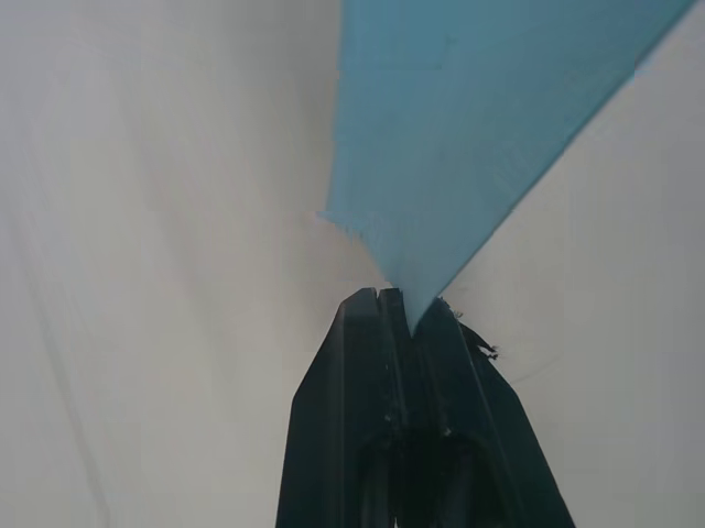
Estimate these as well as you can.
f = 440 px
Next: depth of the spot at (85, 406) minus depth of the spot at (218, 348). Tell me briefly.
Close to 4.8 centimeters.
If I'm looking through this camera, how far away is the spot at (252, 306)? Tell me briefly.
Depth: 23.9 centimeters.
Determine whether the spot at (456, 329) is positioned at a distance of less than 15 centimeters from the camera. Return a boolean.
True
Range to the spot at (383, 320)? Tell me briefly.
Around 7.3 centimeters.
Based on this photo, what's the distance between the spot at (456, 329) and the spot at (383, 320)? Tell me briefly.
roughly 1.2 centimeters
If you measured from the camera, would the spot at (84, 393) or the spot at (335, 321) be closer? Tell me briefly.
The spot at (335, 321) is closer to the camera.
